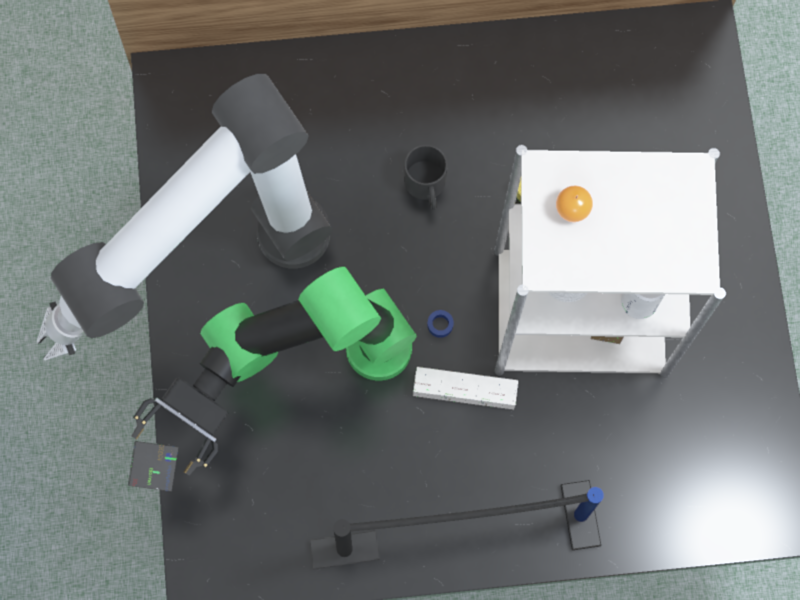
(1) How far is the box @ column 465, row 388 from me, looking through this camera?
Solution: about 3.23 meters
(2) How far is pixel column 498, row 368 from me, looking through this camera?
Solution: about 3.23 meters
(3) How far is pixel column 384, row 342 from me, looking through this camera?
Solution: about 3.08 meters
(4) How far is pixel column 87, row 56 from me, looking through this camera?
Solution: about 4.13 meters
(5) How far is pixel column 110, row 459 from me, looking through this camera?
Solution: about 3.86 meters
(6) How far is pixel column 364, row 314 from me, looking through this camera?
Solution: about 2.81 meters
(7) How far into the scene is pixel column 660, row 342, counting from the camera?
Solution: about 3.29 meters
(8) Could you estimate how far pixel column 146, row 391 is from the camera?
Solution: about 3.90 meters
